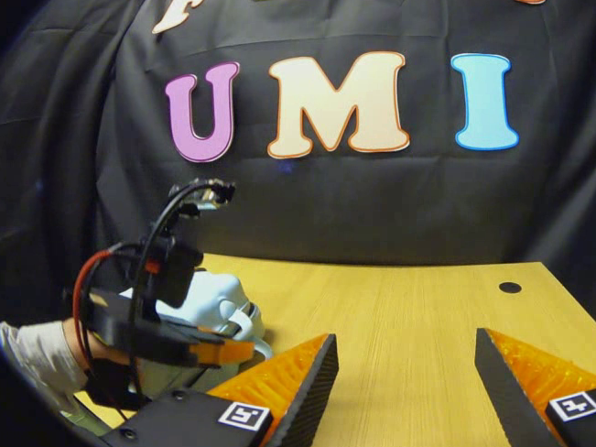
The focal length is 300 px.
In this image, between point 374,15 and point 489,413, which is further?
point 374,15

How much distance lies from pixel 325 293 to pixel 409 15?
0.929 metres

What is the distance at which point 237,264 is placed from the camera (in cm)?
95.8

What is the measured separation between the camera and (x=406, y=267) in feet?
2.631

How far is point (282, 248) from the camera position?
0.934m

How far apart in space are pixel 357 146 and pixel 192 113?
1.839 ft

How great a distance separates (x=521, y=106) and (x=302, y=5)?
2.515ft

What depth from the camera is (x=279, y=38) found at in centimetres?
73.1

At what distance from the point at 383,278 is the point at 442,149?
434mm

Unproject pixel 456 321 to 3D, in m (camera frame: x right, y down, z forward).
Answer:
(0.317, 0.246, 0.520)

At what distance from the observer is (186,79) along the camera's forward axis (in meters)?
0.832

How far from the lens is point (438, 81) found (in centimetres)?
64.4

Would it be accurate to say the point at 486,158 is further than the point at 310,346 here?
Yes

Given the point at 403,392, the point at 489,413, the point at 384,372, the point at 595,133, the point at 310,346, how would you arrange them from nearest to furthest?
the point at 310,346
the point at 489,413
the point at 403,392
the point at 384,372
the point at 595,133

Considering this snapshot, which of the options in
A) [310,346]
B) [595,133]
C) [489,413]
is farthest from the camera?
[595,133]

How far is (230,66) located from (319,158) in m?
0.436

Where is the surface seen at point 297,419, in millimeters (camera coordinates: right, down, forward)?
(-8, 77, 83)

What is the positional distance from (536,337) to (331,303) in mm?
471

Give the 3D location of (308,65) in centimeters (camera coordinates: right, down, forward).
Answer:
(-0.9, -50.0, 72.6)

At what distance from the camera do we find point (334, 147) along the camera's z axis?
0.778 meters

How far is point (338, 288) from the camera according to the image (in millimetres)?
747

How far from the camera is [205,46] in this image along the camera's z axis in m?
0.801

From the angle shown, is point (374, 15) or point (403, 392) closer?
point (403, 392)
